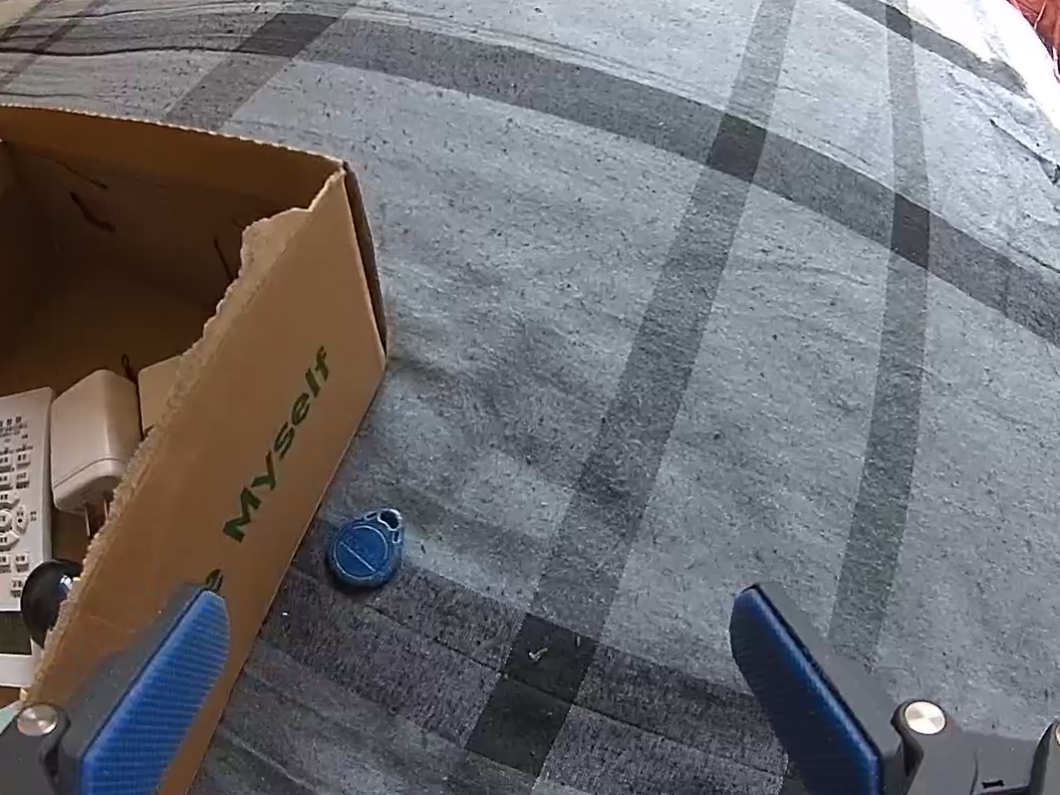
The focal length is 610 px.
<question>Say which is nearer to the lens: the blue key fob or the bed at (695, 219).</question>
<answer>The blue key fob.</answer>
<question>Give your best guess for how wide the blue key fob is. In millimeters, please.</question>
<answer>Approximately 31mm.</answer>
<question>Roughly how far is the blue key fob at (367, 548) from the bed in the actual scene (millimeters)?</question>
<answer>Approximately 217mm.</answer>
